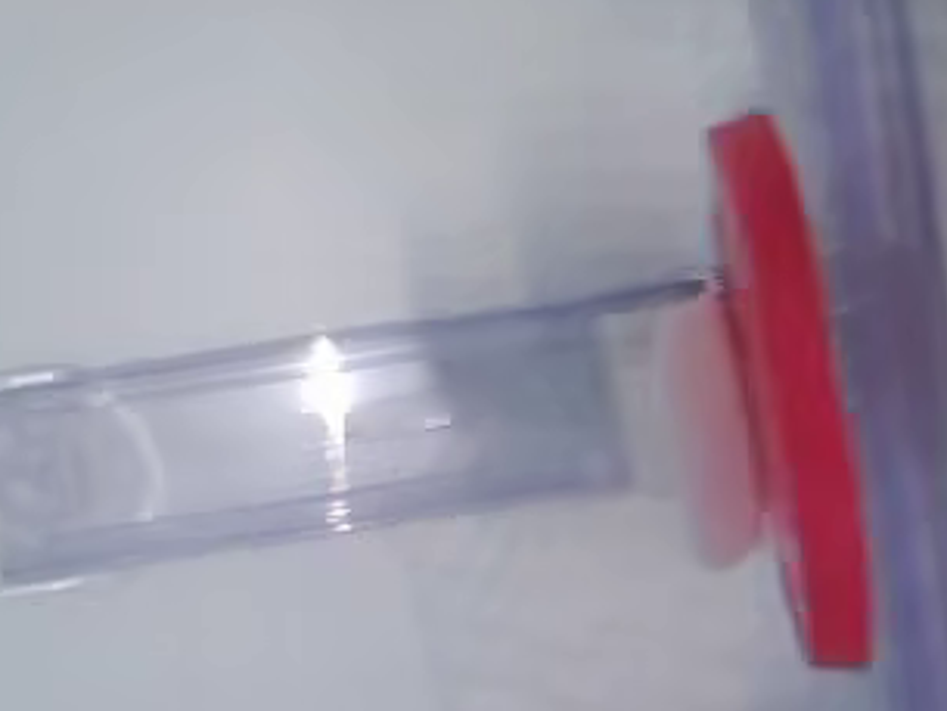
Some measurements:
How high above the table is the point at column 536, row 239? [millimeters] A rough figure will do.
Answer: 0 mm.
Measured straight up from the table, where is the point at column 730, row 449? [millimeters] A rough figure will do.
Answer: 43 mm.
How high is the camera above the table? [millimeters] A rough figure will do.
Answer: 262 mm.
